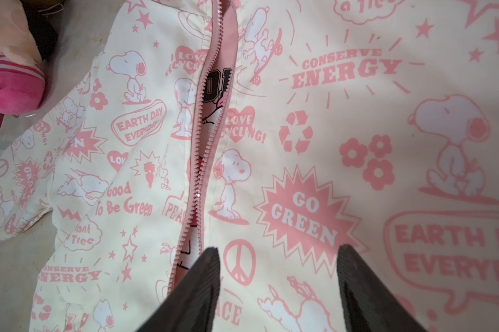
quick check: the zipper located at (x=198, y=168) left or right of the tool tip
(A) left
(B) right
A
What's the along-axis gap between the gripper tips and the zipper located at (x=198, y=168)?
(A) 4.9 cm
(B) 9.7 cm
B
